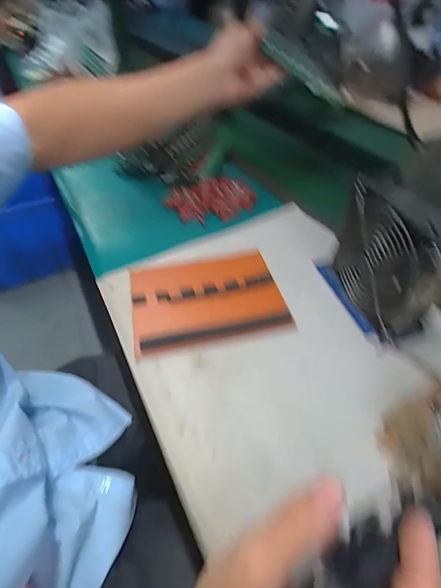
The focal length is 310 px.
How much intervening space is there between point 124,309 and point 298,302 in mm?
206

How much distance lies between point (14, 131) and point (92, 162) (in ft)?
0.84

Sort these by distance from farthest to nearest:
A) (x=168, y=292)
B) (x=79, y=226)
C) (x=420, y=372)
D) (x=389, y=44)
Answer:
(x=389, y=44), (x=79, y=226), (x=168, y=292), (x=420, y=372)

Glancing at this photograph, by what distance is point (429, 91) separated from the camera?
92.4 cm

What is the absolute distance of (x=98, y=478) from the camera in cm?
39.4

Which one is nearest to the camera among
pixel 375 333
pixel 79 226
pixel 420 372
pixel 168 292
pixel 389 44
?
pixel 420 372

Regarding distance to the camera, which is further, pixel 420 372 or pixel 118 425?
pixel 118 425

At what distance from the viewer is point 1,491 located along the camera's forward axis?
272 millimetres

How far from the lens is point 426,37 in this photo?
67.60 inches

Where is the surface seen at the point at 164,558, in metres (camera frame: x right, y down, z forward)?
(-0.065, 0.305, 0.357)

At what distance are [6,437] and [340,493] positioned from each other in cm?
32.1

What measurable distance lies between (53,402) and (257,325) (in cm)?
31.0

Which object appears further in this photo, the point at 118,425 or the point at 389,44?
the point at 389,44

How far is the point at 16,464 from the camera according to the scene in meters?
0.30

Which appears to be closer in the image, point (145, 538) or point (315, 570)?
point (315, 570)

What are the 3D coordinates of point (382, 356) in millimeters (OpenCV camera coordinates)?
(163, 63, 312)

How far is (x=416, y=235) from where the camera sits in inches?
9.97

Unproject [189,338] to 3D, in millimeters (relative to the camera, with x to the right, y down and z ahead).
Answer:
(-32, 46, 322)

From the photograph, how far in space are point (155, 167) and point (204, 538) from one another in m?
0.51

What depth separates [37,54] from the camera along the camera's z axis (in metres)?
0.92

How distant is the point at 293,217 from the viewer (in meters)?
0.45

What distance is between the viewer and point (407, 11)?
112.4cm

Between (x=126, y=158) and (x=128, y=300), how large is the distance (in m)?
0.31
